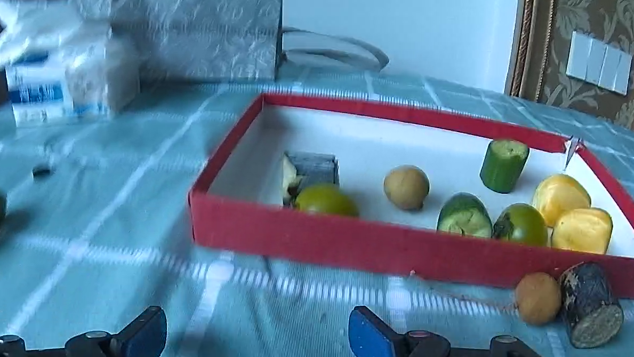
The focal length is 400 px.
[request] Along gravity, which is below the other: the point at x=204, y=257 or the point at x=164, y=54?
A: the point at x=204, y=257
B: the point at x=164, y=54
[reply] A
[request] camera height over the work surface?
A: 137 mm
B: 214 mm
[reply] A
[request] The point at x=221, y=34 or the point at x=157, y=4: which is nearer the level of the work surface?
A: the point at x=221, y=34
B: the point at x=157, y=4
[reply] A
